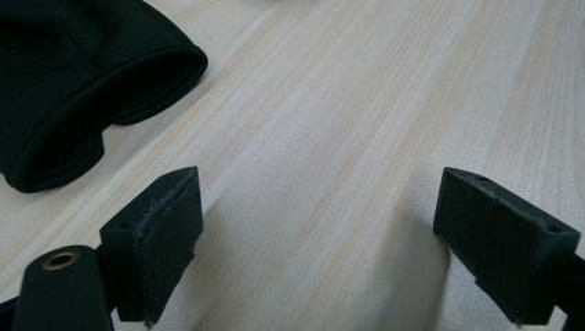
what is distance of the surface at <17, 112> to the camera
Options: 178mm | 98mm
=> 98mm
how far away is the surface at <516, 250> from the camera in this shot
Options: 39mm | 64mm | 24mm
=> 64mm
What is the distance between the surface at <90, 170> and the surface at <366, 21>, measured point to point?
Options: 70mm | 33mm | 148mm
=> 148mm
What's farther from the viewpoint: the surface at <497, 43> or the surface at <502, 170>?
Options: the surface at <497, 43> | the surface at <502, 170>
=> the surface at <497, 43>
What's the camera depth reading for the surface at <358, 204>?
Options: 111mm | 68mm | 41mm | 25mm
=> 111mm
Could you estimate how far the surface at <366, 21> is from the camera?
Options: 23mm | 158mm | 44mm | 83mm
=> 158mm
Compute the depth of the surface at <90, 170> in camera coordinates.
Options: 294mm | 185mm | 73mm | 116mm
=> 116mm
